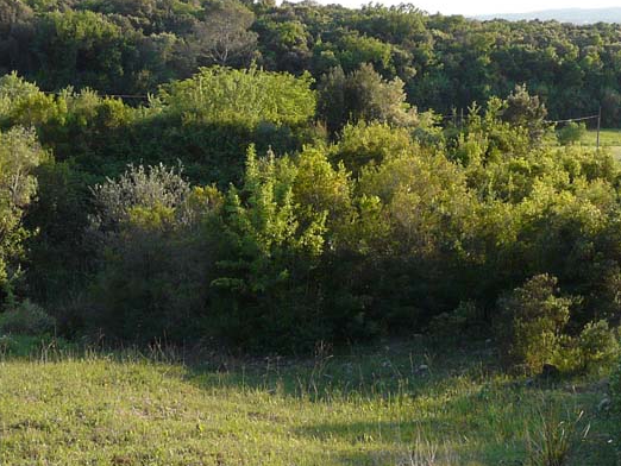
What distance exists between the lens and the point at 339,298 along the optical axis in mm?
13708

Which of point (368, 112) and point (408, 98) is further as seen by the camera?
point (408, 98)

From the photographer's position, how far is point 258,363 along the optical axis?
12909 millimetres

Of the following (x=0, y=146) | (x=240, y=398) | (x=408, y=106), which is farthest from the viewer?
(x=408, y=106)

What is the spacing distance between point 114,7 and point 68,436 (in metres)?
43.3

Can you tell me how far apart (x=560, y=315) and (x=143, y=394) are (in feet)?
20.2

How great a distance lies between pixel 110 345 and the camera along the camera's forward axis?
13.3 m

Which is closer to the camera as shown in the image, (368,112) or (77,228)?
(77,228)

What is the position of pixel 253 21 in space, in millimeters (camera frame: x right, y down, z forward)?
(-3170, -11792, 45095)

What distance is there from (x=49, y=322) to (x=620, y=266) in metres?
9.61

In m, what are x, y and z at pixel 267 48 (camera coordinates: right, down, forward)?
(-2.23, -9.45, 41.27)

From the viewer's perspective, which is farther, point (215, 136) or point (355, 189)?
point (215, 136)

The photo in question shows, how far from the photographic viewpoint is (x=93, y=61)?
4009 cm

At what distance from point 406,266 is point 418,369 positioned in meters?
2.50

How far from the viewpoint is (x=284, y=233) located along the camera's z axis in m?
13.8

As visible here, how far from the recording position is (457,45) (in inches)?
1697

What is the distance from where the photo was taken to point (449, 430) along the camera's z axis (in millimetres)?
8784

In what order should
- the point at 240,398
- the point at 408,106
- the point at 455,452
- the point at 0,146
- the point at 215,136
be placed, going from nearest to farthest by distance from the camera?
1. the point at 455,452
2. the point at 240,398
3. the point at 0,146
4. the point at 215,136
5. the point at 408,106

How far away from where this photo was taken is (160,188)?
57.3ft

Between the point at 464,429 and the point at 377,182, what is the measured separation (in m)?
7.54

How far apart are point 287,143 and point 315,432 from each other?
1506 centimetres

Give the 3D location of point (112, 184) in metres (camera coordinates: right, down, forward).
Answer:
(-4.42, -1.07, 17.80)

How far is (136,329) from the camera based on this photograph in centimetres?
1378
